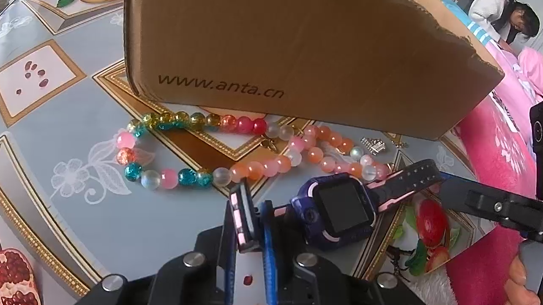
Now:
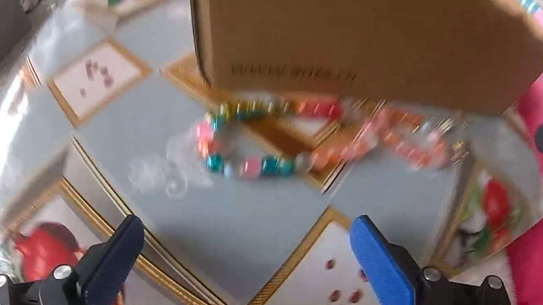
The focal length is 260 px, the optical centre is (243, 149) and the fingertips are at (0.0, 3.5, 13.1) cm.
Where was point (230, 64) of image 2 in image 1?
[158, 74]
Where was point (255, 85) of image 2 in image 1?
[181, 97]
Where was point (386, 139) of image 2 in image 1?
[311, 156]
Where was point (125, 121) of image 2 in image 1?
[54, 124]
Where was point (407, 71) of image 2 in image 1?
[336, 91]
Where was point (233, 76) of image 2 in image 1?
[160, 86]
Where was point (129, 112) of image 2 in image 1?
[58, 114]
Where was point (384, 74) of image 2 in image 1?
[312, 92]
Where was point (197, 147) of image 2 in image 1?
[117, 155]
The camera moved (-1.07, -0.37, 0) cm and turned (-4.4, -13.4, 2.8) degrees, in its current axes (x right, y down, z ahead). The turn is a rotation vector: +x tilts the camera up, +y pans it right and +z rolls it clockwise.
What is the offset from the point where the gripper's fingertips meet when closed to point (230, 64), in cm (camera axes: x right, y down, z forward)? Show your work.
Same point in image 1: (158, 74)
Lens distortion: too large to triangulate
Estimated depth ≈ 13.9 cm
Right of the camera ≈ -0.7 cm
Down from the camera ≈ -4.7 cm
Offset = (right, down, depth) - fingertips = (-0.7, -4.7, 13.9) - (0.0, 3.5, 13.1) = (-0.7, -8.2, 0.8) cm
Is that point where the fingertips would close? no
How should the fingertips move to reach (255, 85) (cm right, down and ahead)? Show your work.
Same point in image 1: (181, 97)
Lens distortion: too large to triangulate
Estimated depth ≈ 15.6 cm
Right of the camera = (x - centre x) × depth / focal length = (255 - 243) × 15.6 / 260 = 0.7 cm
Down from the camera = (y - centre y) × depth / focal length = (85 - 149) × 15.6 / 260 = -3.8 cm
Offset = (right, down, depth) - fingertips = (0.7, -3.8, 15.6) - (0.0, 3.5, 13.1) = (0.7, -7.3, 2.5) cm
Is that point where the fingertips would close? no
